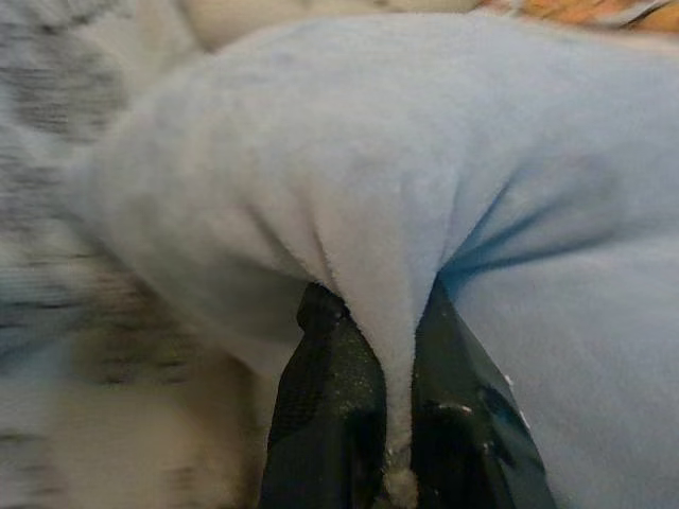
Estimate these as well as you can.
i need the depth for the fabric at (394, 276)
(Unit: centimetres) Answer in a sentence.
The camera is separated from the fabric at (394, 276) by 7 centimetres.

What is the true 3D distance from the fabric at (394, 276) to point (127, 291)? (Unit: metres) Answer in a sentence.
In the real scene, the fabric at (394, 276) and point (127, 291) are separated by 0.20 metres, point to point.

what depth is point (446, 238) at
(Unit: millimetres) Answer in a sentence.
From where the picture was taken, point (446, 238) is about 73 millimetres away.

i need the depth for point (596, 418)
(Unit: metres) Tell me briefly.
Looking through the camera, point (596, 418) is about 0.08 metres away.

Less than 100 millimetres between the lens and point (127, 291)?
no

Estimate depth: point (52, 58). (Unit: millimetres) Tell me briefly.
Point (52, 58) is at a depth of 281 millimetres.

